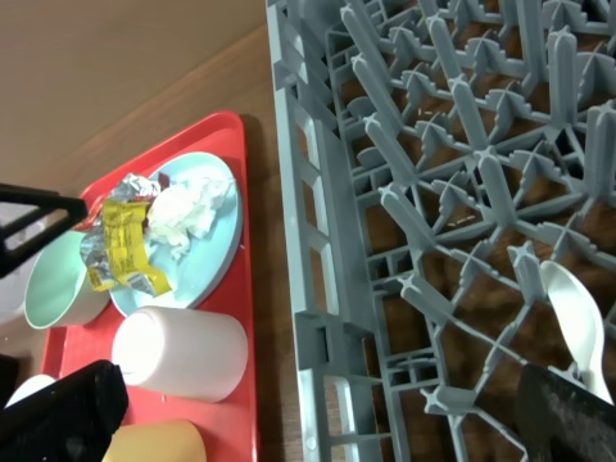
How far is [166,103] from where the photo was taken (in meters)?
0.568

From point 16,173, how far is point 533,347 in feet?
2.618

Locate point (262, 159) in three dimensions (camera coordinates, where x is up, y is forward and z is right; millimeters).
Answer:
(72, 424, -46)

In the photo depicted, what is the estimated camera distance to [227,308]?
14.76 inches

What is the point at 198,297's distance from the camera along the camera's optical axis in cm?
37.4

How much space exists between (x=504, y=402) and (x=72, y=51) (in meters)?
0.594

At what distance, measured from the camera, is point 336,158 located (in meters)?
0.329

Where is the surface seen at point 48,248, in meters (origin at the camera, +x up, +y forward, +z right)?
(-0.020, 0.481, -0.298)

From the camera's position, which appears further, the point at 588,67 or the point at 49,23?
the point at 49,23

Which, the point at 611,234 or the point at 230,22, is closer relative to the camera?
the point at 611,234

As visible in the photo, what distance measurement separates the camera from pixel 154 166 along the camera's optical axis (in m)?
0.522

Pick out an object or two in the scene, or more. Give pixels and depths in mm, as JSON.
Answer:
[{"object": "white spoon", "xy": [579, 320], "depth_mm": 200}]

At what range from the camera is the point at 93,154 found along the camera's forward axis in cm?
62.8

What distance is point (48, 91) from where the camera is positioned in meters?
0.570

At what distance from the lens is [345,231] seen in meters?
0.296

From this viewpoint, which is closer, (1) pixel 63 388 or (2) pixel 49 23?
(1) pixel 63 388

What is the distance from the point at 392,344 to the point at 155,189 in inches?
11.35

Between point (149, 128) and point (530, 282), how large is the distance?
512 millimetres
